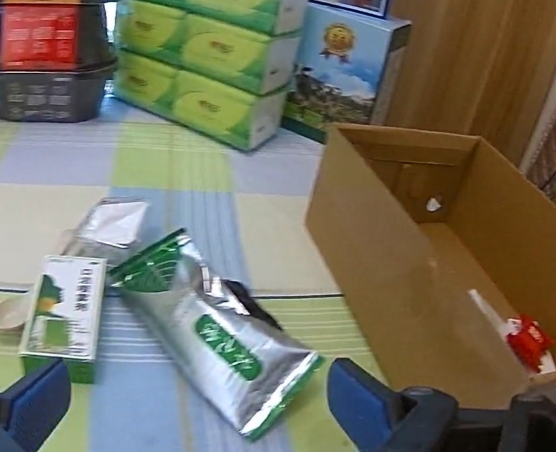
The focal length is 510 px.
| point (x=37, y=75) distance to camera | 59.0 cm |
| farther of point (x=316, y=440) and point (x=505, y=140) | point (x=505, y=140) |
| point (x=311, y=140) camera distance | 76.5 cm |
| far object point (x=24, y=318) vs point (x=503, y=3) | point (x=503, y=3) |
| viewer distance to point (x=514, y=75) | 95.3 cm |
